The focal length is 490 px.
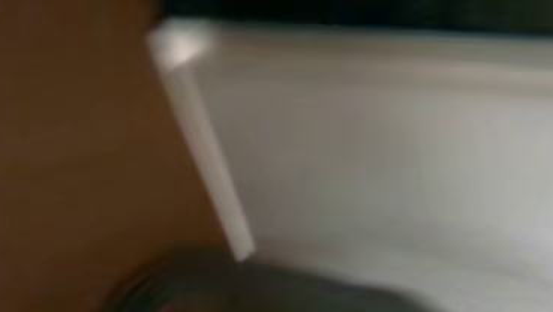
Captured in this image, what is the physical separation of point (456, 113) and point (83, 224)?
1.370ft

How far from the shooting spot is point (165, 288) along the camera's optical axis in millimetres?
493

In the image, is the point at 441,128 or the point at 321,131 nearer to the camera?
the point at 441,128

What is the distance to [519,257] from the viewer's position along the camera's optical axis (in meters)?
0.533

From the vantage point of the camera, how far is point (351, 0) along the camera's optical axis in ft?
1.734

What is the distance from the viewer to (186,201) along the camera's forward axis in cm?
68.0

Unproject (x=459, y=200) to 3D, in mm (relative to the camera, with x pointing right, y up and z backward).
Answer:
(204, -49, -526)

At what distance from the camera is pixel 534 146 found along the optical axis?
1.485ft

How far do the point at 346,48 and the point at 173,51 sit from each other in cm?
22.4

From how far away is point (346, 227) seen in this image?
631 millimetres

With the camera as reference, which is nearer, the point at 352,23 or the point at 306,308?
the point at 306,308

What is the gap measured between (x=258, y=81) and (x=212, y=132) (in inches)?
4.66

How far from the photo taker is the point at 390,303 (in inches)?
16.10

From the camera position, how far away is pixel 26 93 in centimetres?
49.9

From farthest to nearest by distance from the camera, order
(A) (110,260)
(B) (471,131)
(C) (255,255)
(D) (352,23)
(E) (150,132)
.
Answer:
(C) (255,255) → (E) (150,132) → (A) (110,260) → (D) (352,23) → (B) (471,131)

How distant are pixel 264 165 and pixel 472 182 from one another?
0.846 ft

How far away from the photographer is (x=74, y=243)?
54.4cm

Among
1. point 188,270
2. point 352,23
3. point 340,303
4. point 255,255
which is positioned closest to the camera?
point 340,303

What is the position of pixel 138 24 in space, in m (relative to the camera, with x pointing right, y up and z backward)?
(-0.161, 0.154, -0.606)

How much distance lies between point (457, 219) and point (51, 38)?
472 millimetres

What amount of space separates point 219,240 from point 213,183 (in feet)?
0.314

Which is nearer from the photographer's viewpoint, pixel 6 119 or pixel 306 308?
pixel 306 308

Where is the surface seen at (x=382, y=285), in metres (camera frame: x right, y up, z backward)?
(0.151, -0.183, -0.666)
